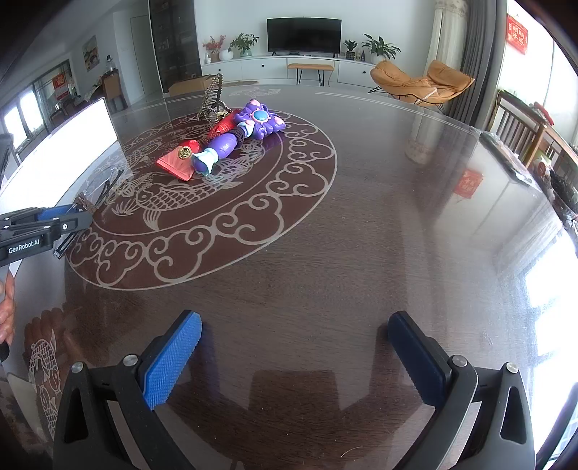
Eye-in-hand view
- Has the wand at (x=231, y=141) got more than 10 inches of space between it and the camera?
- no
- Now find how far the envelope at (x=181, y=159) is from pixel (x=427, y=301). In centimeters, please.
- It's about 23.5 centimeters.
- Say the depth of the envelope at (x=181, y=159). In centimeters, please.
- Close to 18.4 centimeters.
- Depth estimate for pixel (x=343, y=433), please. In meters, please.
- That's 0.077 meters.
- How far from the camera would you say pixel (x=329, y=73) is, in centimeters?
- The camera is 196.9 centimeters from pixel (x=329, y=73).
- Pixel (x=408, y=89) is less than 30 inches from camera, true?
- no
